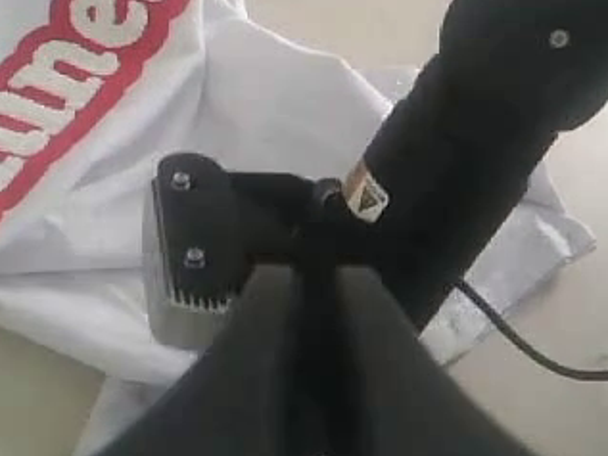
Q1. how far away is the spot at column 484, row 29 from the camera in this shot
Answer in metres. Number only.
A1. 0.30

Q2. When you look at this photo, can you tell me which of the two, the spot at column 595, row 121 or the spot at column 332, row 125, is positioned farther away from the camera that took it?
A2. spot at column 595, row 121

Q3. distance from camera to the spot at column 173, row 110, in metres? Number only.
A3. 0.55

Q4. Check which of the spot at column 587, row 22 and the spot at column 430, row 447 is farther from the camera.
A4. spot at column 587, row 22

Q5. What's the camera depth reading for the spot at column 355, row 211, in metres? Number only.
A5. 0.34

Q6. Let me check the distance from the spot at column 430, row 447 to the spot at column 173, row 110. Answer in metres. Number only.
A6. 0.49

